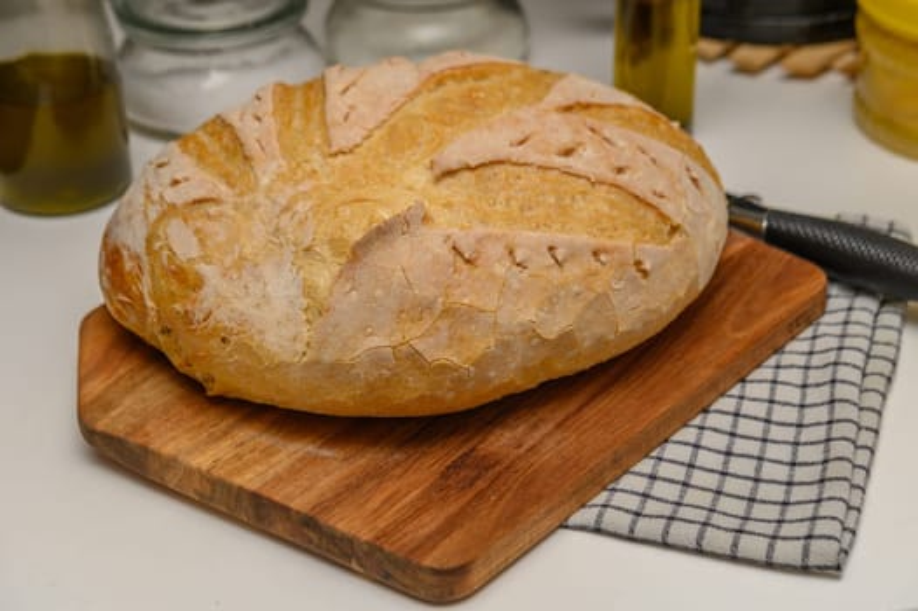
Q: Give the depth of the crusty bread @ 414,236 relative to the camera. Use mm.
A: 1044 mm
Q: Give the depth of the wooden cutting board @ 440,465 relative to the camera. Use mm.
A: 1043 mm
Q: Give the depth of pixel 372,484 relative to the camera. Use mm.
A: 1031 mm
